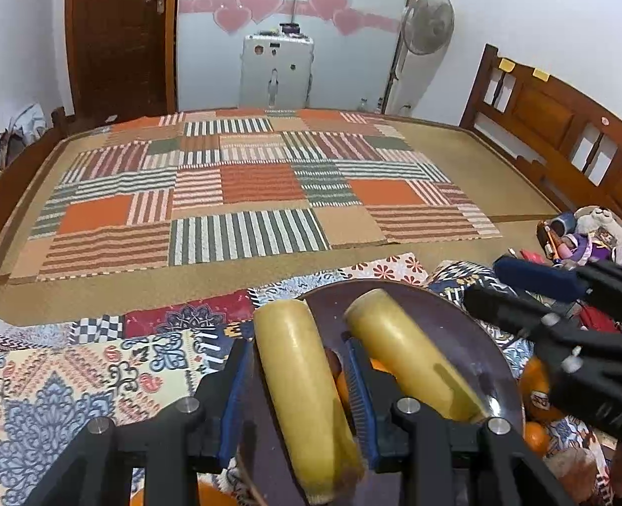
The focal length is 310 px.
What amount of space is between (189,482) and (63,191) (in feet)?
2.800

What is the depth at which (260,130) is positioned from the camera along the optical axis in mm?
930

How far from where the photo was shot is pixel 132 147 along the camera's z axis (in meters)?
0.782

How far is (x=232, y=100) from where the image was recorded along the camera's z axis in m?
1.752

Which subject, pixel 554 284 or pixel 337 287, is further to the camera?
pixel 337 287

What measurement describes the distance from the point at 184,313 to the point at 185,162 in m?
0.472

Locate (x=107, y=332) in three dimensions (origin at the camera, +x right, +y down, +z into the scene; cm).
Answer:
(-29.8, 11.3, 36.8)

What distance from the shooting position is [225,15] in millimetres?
1350

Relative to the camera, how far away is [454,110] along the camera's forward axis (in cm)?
150.8

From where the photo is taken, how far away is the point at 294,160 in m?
0.802

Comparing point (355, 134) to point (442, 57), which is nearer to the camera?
point (355, 134)

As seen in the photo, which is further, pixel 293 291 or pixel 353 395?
pixel 293 291

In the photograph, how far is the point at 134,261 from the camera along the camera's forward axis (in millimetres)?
477

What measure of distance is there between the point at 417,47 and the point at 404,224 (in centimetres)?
131.4

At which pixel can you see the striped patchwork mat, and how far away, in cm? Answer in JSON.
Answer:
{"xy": [240, 196], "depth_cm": 64.7}

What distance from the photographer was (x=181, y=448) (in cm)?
5.8

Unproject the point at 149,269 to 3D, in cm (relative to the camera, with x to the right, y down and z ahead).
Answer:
(-27.4, 2.5, 47.0)

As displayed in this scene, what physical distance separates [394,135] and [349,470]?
114.9cm
